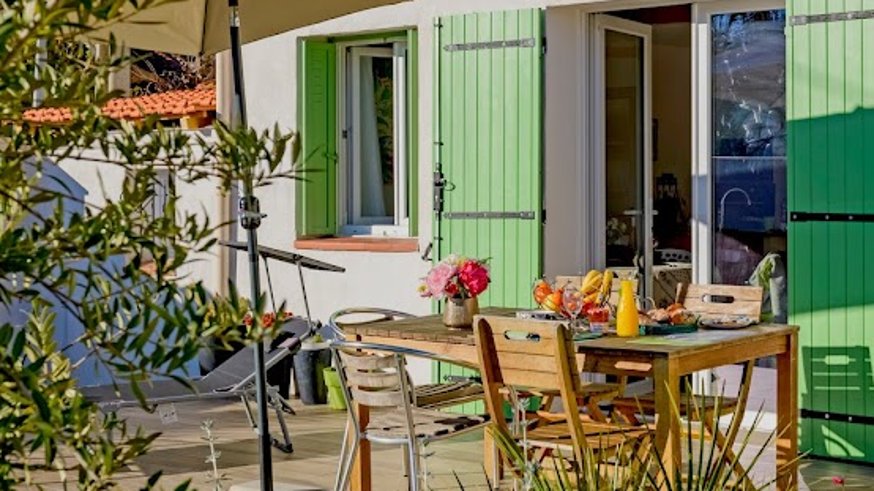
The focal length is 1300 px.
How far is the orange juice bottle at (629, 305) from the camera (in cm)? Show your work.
Endpoints: (627, 279), (627, 337)
Physical span: about 21.9 cm
Span in the image = 337 - 279 = 58 px
Distance = focal length * physical span / span in the image = 1300 * 21.9 / 58 = 490.9 cm
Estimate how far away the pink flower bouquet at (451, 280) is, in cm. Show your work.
Endpoints: (420, 283), (491, 280)
Physical span: about 29.4 cm
Span in the image = sqrt((491 - 420)^2 + (283 - 280)^2) = 71 px
Distance = focal length * physical span / span in the image = 1300 * 29.4 / 71 = 538.3 cm
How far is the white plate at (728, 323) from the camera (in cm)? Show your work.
Endpoints: (698, 322), (758, 322)
Physical span: about 24.6 cm
Span in the image = 758 - 698 = 60 px
Distance = focal length * physical span / span in the image = 1300 * 24.6 / 60 = 533.0 cm
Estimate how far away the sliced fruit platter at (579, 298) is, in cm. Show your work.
Endpoints: (532, 295), (611, 295)
Physical span: about 32.1 cm
Span in the image = 611 - 532 = 79 px
Distance = focal length * physical span / span in the image = 1300 * 32.1 / 79 = 528.2 cm
